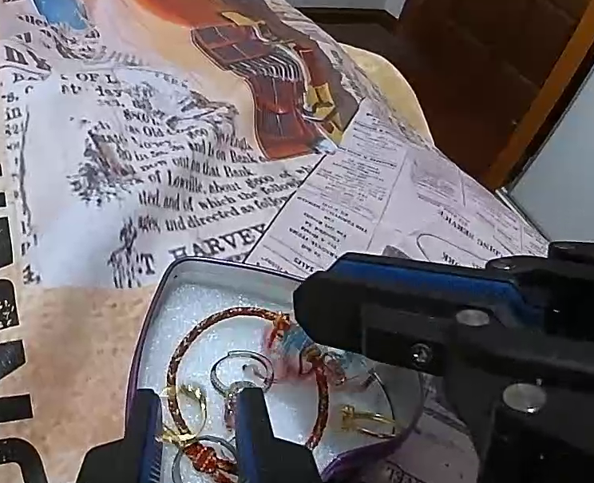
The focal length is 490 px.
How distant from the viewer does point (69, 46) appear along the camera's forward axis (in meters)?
0.370

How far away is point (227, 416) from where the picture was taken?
0.480ft

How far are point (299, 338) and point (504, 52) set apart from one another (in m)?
1.868

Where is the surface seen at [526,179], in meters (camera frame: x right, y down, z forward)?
(0.618, -0.172, 1.204)

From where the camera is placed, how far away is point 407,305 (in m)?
0.107

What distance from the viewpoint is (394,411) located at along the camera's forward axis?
0.154 meters

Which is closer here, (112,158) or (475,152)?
(112,158)

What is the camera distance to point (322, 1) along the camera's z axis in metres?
1.824

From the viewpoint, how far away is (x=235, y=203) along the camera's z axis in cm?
24.3

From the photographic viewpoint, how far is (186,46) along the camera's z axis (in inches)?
16.19

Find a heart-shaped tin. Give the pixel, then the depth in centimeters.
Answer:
[156, 326], 15.4 centimeters

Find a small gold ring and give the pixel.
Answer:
(370, 423)

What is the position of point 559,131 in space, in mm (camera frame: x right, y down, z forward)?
(666, -280, 1084)

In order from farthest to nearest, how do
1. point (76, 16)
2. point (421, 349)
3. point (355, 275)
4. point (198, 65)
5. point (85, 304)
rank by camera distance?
point (76, 16)
point (198, 65)
point (85, 304)
point (355, 275)
point (421, 349)

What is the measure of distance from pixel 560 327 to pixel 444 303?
42mm

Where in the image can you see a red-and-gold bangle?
[200,338]

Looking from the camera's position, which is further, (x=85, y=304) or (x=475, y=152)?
(x=475, y=152)

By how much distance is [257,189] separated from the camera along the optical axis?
10.13 inches

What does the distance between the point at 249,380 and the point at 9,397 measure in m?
0.080

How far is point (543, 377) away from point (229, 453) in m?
0.099
